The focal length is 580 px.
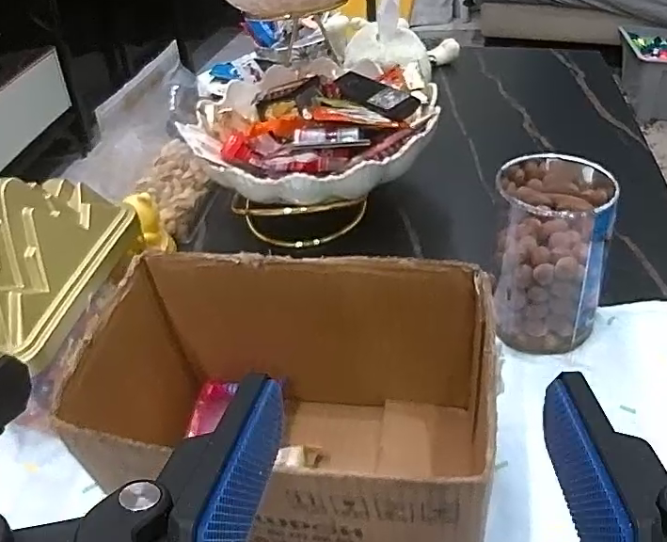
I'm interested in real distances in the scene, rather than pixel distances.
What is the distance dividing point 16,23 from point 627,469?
2.079m

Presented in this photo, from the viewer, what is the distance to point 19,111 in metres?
1.471

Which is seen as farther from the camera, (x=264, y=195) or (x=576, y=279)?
(x=264, y=195)

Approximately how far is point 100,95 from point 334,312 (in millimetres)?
1925

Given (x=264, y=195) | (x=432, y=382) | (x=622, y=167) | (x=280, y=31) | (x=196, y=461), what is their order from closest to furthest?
1. (x=196, y=461)
2. (x=432, y=382)
3. (x=264, y=195)
4. (x=622, y=167)
5. (x=280, y=31)

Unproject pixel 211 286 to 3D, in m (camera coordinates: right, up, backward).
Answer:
(-0.084, -0.011, -0.394)

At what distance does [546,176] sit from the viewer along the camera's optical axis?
0.461 m

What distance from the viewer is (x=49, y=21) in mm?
1591

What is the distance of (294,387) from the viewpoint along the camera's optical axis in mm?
448

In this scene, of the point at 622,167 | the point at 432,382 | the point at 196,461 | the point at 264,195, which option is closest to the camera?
the point at 196,461

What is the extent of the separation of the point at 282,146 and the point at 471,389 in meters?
0.332

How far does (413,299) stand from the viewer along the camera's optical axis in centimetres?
36.6

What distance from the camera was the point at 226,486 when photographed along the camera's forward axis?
0.089 meters

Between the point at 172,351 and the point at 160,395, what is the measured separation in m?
0.037

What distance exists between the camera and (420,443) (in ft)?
1.345

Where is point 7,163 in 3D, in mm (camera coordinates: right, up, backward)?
(-950, 285, -1461)

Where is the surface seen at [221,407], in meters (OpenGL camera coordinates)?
(-0.086, -0.103, -0.425)

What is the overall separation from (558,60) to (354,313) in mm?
808

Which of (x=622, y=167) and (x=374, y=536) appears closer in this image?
(x=374, y=536)

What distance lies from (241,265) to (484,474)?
0.686ft

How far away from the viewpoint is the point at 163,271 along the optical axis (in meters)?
0.395

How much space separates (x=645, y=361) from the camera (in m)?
0.436

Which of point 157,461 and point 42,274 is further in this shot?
point 42,274
